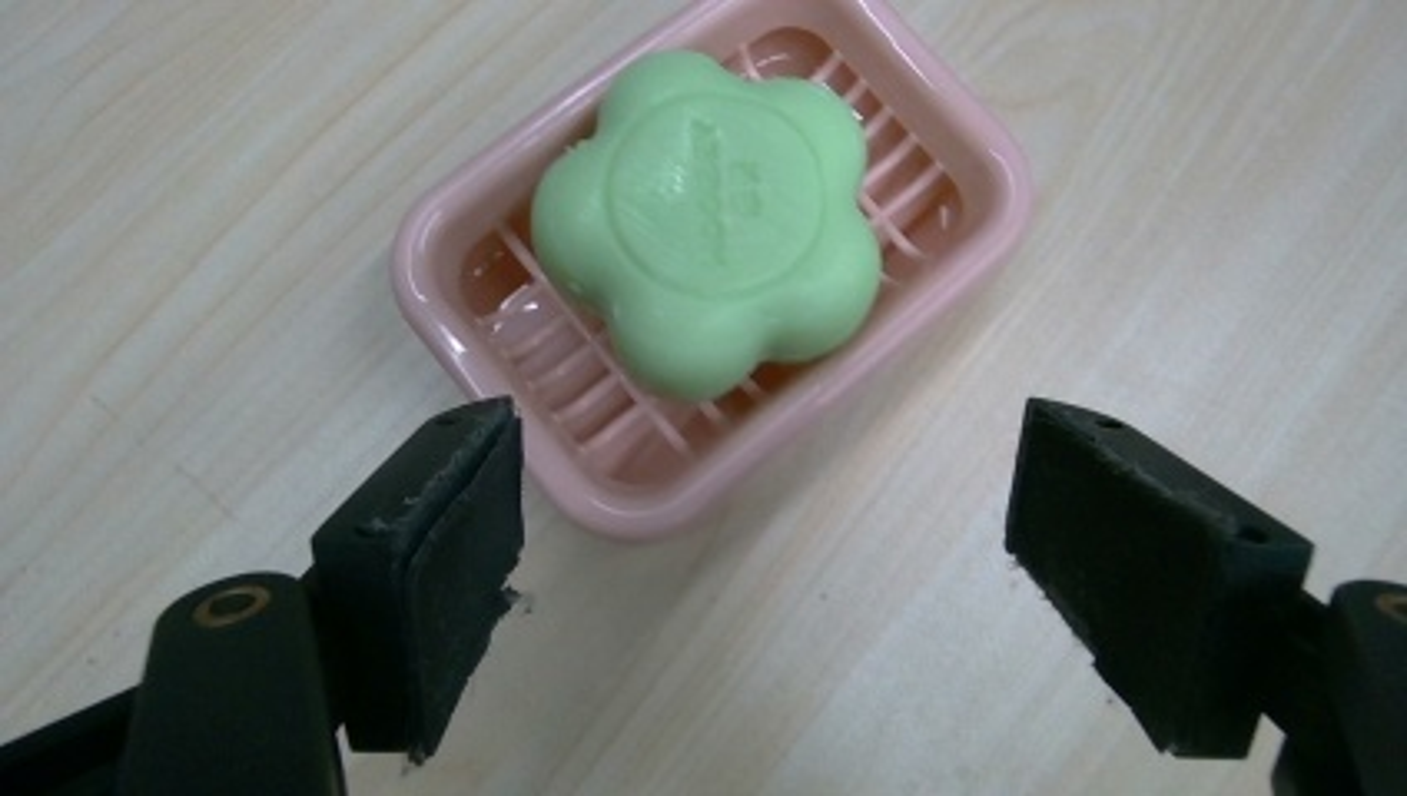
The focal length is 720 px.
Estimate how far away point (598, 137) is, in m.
0.133
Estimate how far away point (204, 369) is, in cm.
16.9
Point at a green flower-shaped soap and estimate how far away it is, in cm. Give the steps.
Location: (701, 230)
Edge pixels: (612, 90), (831, 348)
Size in the image = sqrt((831 - 612)^2 + (348 - 90)^2) = 338 px
True size: about 6.3 cm
Depth = focal length * true size / size in the image = 720 * 6.3 / 338 = 13.4 cm
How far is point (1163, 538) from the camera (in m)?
0.072
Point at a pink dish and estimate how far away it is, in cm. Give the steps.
Location: (638, 456)
Edge pixels: (588, 81), (841, 392)
Size in the image = sqrt((841 - 588)^2 + (392 - 81)^2) = 401 px
True size: about 8.4 cm
Depth = focal length * true size / size in the image = 720 * 8.4 / 401 = 15.1 cm
